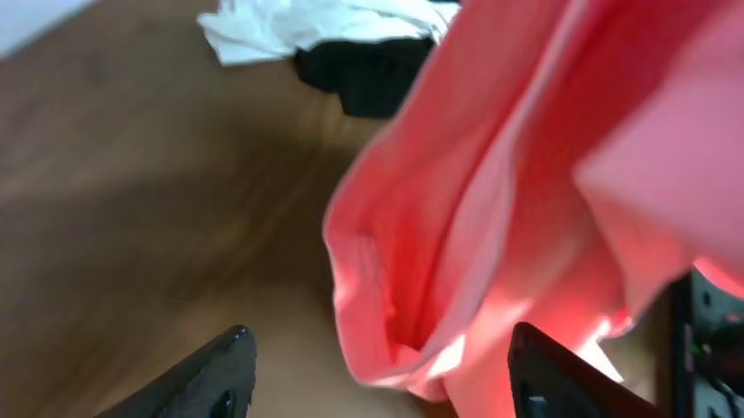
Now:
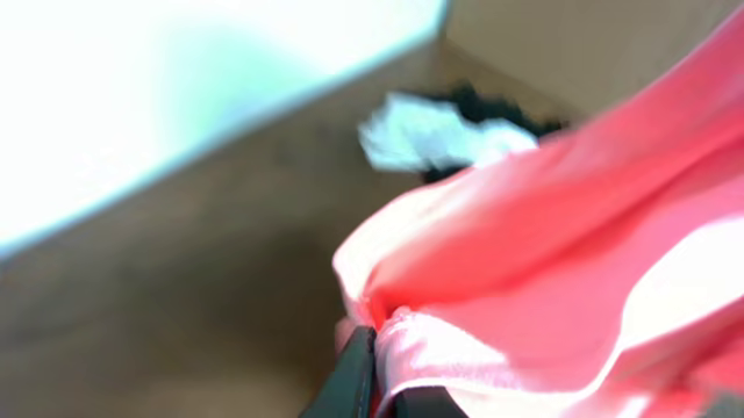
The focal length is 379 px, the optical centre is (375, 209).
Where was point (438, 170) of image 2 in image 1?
[308, 52]
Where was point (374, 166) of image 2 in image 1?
[224, 59]
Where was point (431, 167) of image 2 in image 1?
[300, 50]
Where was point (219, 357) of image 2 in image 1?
[35, 352]
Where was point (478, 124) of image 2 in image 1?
out of view
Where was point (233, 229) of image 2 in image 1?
[31, 180]
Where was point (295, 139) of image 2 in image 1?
[110, 42]
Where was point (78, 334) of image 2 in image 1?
out of view
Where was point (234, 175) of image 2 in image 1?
[20, 105]
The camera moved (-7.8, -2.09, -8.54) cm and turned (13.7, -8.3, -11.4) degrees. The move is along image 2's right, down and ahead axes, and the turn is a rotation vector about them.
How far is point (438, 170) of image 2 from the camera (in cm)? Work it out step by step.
In image 1: (308, 52)
Lens distortion: small
Corrected for the turn = (308, 52) rotated by (-13.7, 8.3, 11.4) degrees = (387, 147)
Parallax in x = 387 - 438 = -51 px
Pixels from centre = 387 - 375 = 12 px
Depth = (focal length × move right - pixels from centre × move ahead) / parallax = (379 × (-7.8) - 12 × (-8.54)) / (-51) = (-2956.2 - (-102.48)) / (-51) = -2853.72 / (-51) = 56.0 cm
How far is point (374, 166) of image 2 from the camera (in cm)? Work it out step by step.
In image 1: (224, 59)
Lens distortion: small
Corrected for the turn = (224, 59) rotated by (-13.7, 8.3, 11.4) degrees = (312, 141)
Parallax in x = 312 - 374 = -62 px
Pixels from centre = 312 - 375 = -63 px
Depth = (focal length × move right - pixels from centre × move ahead) / parallax = (379 × (-7.8) - (-63) × (-8.54)) / (-62) = (-2956.2 - 538.02) / (-62) = -3494.22 / (-62) = 56.4 cm
